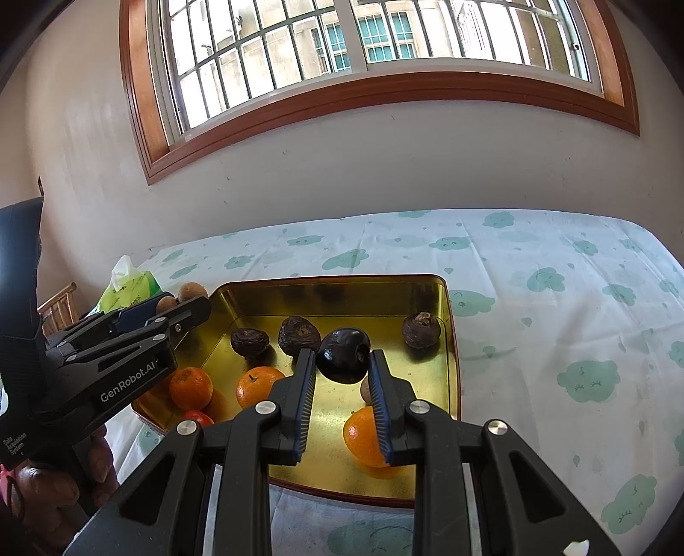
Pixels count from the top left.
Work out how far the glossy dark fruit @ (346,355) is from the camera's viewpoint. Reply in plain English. The z-distance from the camera to the glossy dark fruit @ (346,355) is 4.6 inches.
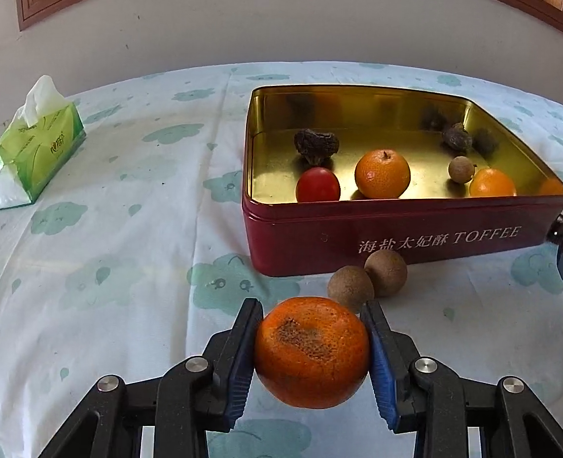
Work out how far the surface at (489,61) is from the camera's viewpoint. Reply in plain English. The z-distance from the camera to the surface at (489,61) is 22.6 inches.
